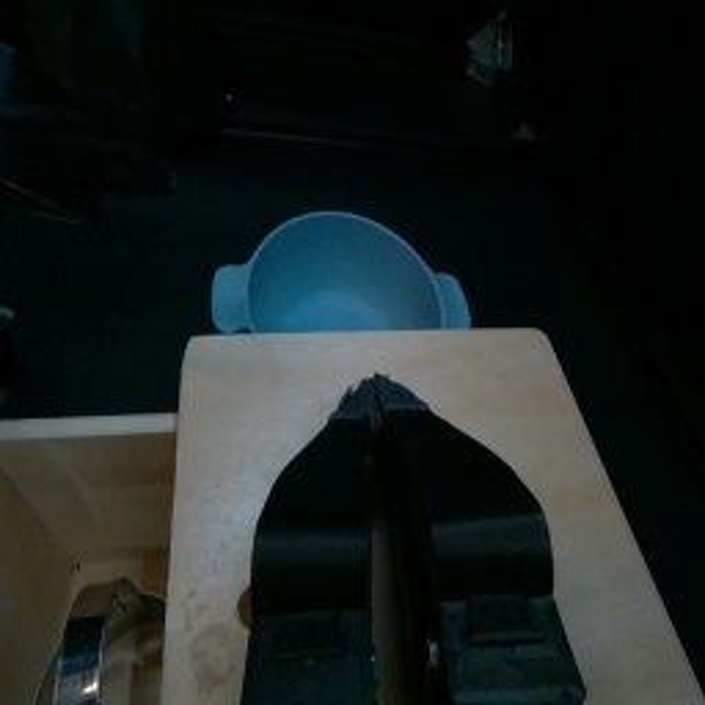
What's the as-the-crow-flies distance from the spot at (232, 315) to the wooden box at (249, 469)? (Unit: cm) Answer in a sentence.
Measured in 3D, the distance from the spot at (232, 315) to the wooden box at (249, 469) is 8.0 cm.
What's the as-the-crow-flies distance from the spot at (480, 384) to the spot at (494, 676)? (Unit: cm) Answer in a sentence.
Measured in 3D, the distance from the spot at (480, 384) to the spot at (494, 676) is 6.2 cm.
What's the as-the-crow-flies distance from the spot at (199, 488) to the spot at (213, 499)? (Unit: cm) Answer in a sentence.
Measured in 3D, the distance from the spot at (199, 488) to the spot at (213, 499) is 0.4 cm.
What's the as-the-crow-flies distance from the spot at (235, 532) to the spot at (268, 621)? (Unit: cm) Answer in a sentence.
Measured in 3D, the distance from the spot at (235, 532) to the spot at (268, 621) is 2.6 cm.
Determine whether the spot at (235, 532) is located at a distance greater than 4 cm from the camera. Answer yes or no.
yes
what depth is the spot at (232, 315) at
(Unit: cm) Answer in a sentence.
The spot at (232, 315) is at a depth of 17.0 cm.
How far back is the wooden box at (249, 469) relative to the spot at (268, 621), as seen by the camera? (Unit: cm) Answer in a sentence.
The camera's distance to the wooden box at (249, 469) is greater than its distance to the spot at (268, 621) by 2.9 cm.
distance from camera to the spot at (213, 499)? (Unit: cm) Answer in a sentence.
The spot at (213, 499) is at a depth of 9.6 cm.
